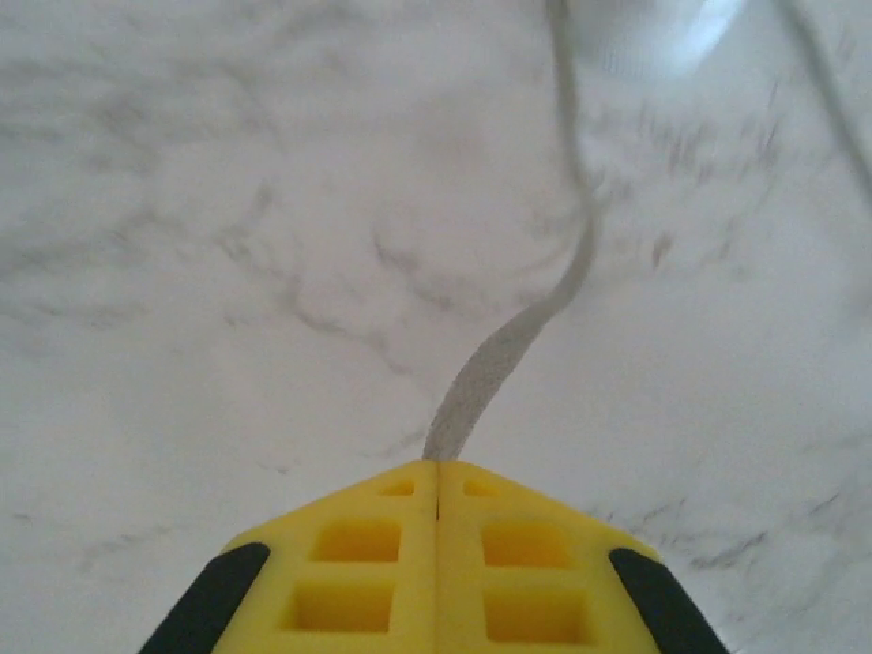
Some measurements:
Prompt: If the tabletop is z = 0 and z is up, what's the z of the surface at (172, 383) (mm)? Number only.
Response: 0

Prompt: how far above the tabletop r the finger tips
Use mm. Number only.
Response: 77

